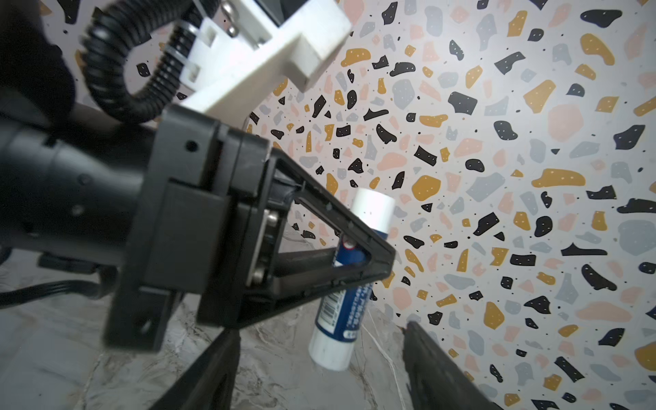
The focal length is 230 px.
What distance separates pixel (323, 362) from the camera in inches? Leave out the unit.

4.8

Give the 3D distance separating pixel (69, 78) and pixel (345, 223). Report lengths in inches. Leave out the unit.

4.2

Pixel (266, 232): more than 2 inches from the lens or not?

Yes.

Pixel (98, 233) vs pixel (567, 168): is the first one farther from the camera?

No.

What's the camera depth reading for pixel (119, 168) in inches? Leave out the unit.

3.1

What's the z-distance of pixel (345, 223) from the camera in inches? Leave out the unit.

4.2

